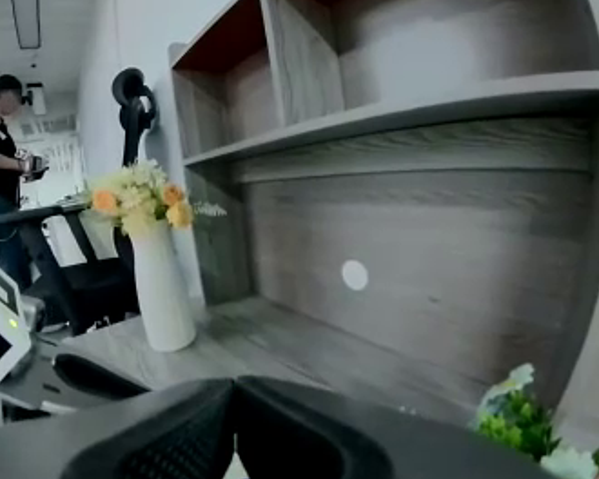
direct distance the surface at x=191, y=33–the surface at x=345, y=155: 0.614 metres.
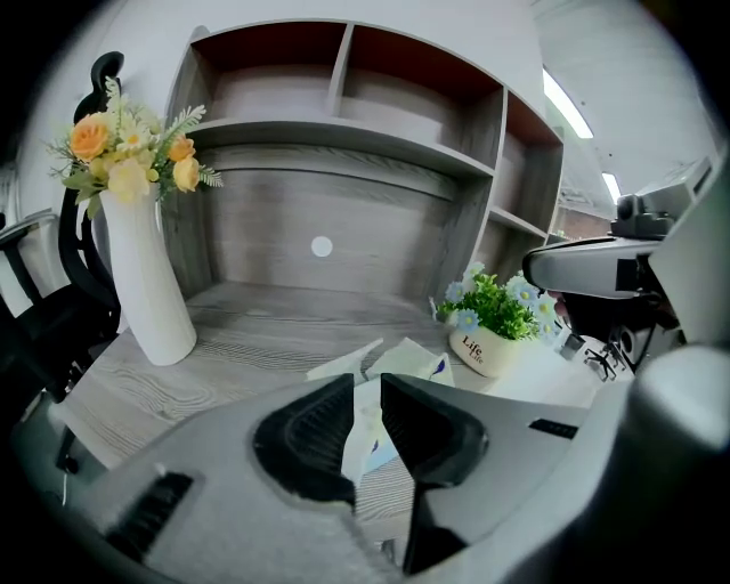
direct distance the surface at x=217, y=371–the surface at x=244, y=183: 0.377 metres.
